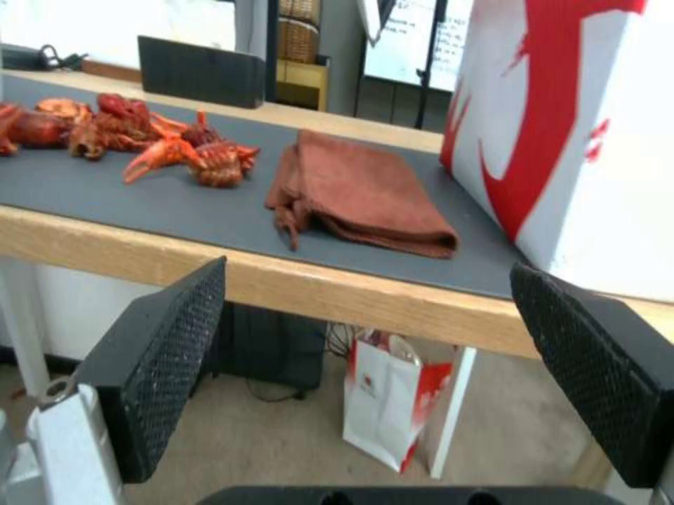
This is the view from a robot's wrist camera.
Depth reading at point 382,177 (mm)? Number only.
343
the depth at point 158,360 (mm)? Number only.
80
How much more remote from the camera is point 120,301 than point 494,55 (mm)? Number only.
711
Tell which is farther away: point 48,417 or point 517,363.
point 517,363
From the camera, how far is point 315,380 (mm)? Number only.
1123
